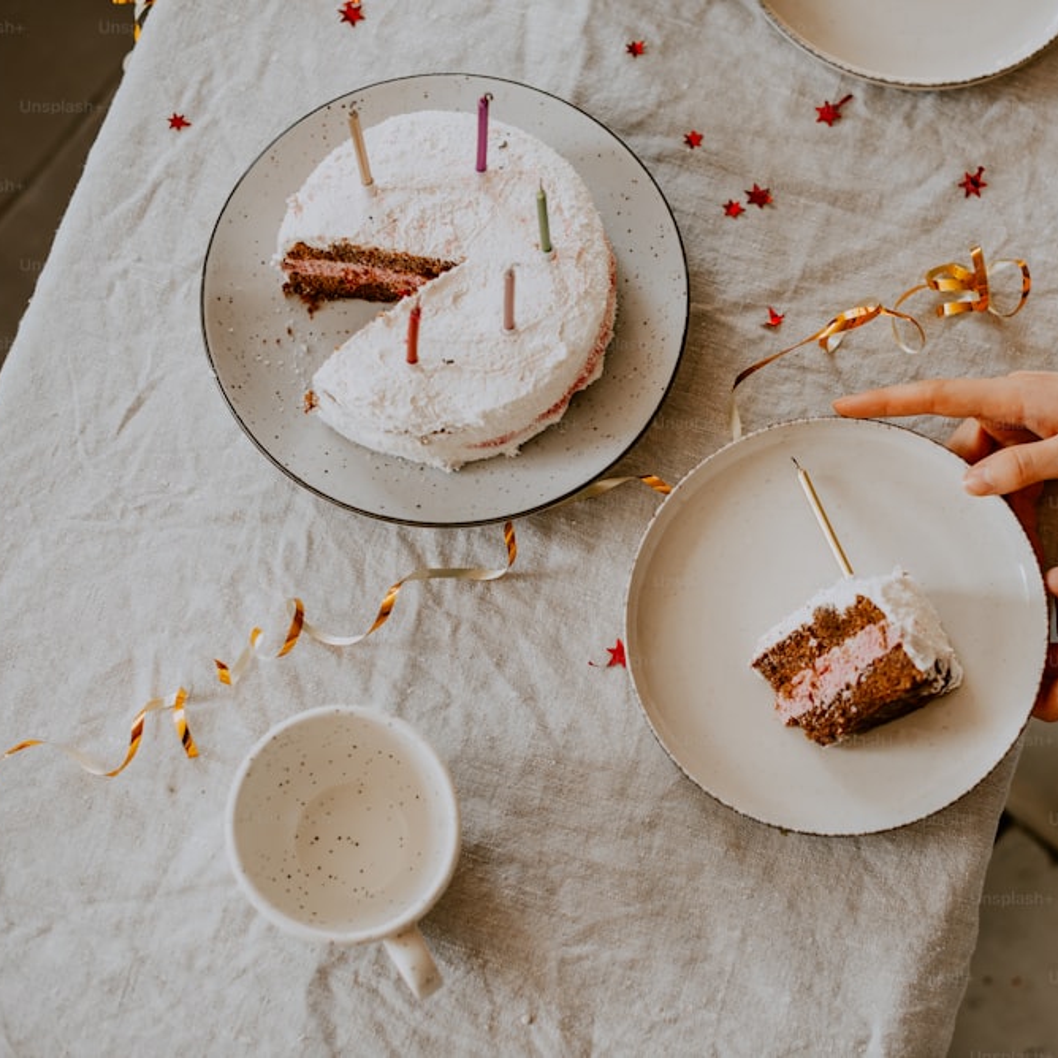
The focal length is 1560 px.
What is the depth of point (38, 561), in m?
0.777
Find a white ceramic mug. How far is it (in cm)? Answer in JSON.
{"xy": [347, 832], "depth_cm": 73.4}
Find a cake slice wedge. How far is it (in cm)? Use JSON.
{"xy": [857, 658], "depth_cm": 72.5}
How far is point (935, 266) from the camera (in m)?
0.817
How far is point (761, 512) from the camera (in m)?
0.771
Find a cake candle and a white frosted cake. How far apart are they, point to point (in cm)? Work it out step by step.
Cake candle: at (824, 520), depth ≈ 76.3 cm
White frosted cake: at (452, 285), depth ≈ 76.2 cm
Offset across the image ≈ 21.5 cm
Depth offset = 76.3 - 76.2 = 0.1 cm
Distance = sqrt(offset across the image^2 + depth offset^2) = sqrt(21.5^2 + 0.1^2) = 21.5 cm
